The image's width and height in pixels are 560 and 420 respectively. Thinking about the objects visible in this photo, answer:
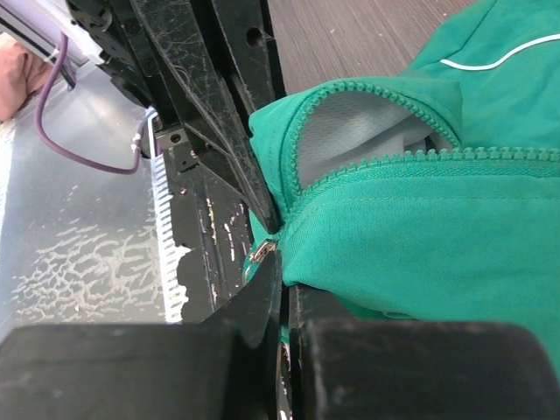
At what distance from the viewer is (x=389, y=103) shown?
13.6 cm

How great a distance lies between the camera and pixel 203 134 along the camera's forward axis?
0.191 meters

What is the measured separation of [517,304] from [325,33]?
472 mm

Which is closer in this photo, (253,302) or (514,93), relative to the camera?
(253,302)

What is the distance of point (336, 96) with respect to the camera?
0.136 meters

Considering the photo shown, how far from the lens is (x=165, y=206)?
19.99 inches

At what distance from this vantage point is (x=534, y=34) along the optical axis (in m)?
0.321

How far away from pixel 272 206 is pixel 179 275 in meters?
0.322

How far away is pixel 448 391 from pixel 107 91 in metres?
0.771

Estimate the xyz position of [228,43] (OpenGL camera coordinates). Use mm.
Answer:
(-22, 71, -162)

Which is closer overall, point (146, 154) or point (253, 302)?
point (253, 302)

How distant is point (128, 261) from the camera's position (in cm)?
50.1

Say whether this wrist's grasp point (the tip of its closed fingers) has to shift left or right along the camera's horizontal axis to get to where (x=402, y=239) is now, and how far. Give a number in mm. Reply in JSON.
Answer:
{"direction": "right", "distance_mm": 32}

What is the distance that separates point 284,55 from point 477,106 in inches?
11.06

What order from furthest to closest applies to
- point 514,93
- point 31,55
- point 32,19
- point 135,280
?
point 31,55, point 32,19, point 135,280, point 514,93

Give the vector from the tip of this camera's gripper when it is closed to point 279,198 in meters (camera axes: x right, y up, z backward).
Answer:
(-0.002, 0.025, -0.010)

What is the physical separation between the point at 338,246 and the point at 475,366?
0.073 m

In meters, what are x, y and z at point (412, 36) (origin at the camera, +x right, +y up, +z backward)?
(0.154, 0.201, -0.433)

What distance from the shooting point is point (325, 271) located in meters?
0.103

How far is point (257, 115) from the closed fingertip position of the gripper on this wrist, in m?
0.061

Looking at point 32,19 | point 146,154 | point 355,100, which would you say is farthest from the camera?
point 32,19

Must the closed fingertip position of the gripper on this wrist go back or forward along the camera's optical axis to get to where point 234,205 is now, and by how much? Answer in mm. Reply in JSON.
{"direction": "forward", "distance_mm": 308}

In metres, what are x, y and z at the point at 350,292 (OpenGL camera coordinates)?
(0.019, -0.022, -0.102)

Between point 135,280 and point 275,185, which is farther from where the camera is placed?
point 135,280

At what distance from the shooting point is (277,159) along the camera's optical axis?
14.5 centimetres

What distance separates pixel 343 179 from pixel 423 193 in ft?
0.077

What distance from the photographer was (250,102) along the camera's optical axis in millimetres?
166
